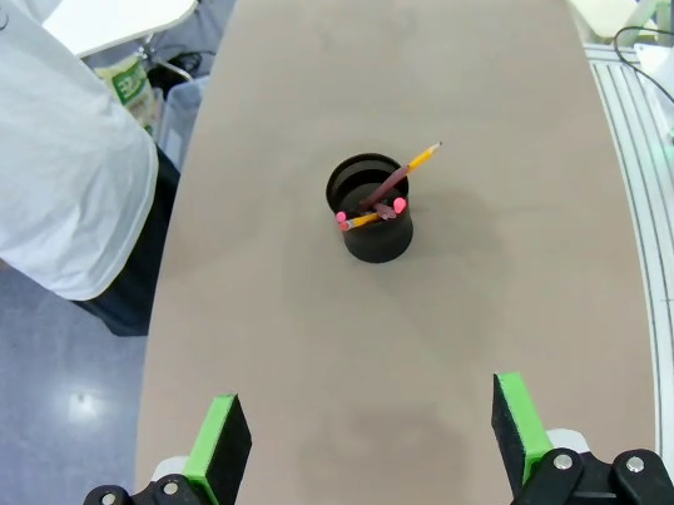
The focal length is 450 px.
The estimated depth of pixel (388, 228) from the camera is 0.450 metres.
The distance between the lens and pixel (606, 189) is 0.496 metres.
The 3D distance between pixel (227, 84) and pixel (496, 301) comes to 0.520 metres.
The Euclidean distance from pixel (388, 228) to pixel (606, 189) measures 0.294 metres.
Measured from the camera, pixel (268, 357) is 0.504 metres away.
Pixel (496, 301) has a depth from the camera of 0.476 metres.
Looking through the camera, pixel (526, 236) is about 0.496 metres away.
